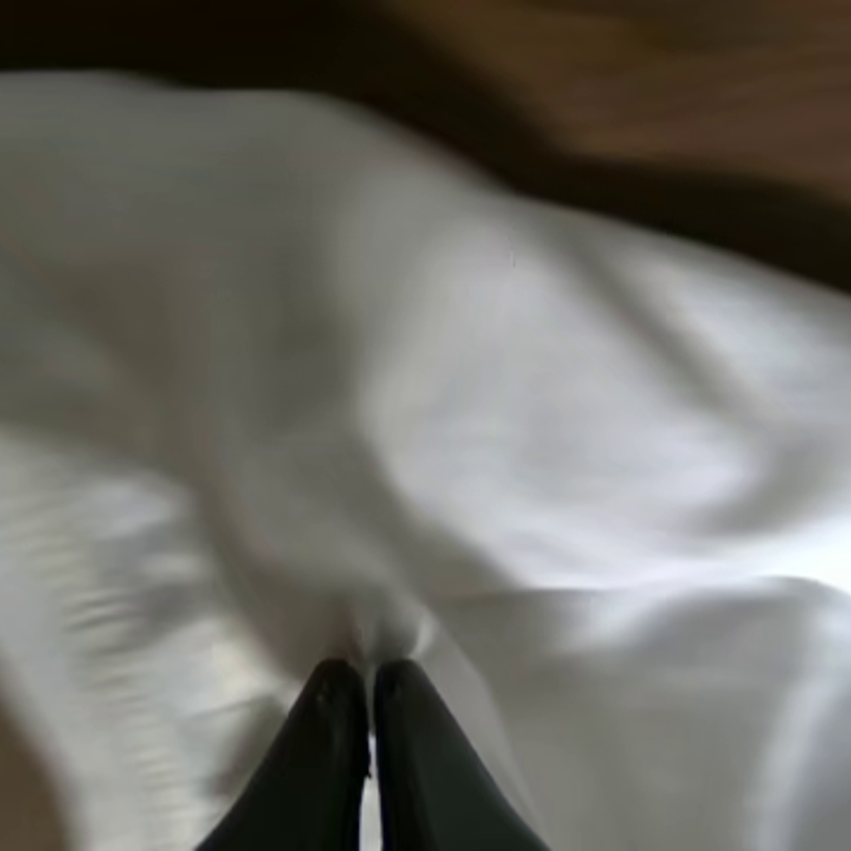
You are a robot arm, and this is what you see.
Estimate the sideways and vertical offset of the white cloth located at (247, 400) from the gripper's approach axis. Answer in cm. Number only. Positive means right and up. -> [-1.4, 3.2]
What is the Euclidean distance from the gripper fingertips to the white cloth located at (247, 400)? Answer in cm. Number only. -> 4.0
